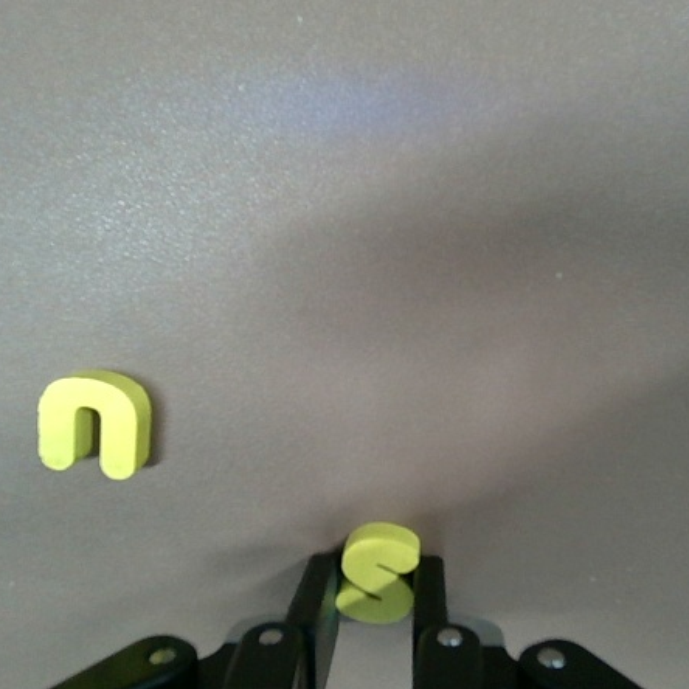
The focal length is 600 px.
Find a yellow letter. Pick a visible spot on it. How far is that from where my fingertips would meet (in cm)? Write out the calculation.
Where the fingertips would meet: at (378, 593), depth ≈ 16.4 cm
Yellow letter: at (70, 399), depth ≈ 13.9 cm
Ahead = object depth - fingertip depth = 13.9 - 16.4 = -2.5 cm
Right of the fingertips ≈ -7.0 cm
Down from the fingertips ≈ -5.4 cm
Distance = √(ahead² + right² + down²) = √((-2.5)² + (-7.0)² + (-5.4)²) = 9.2 cm
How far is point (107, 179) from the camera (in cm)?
13.4
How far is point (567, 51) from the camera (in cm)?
12.7
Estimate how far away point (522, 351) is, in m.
0.142
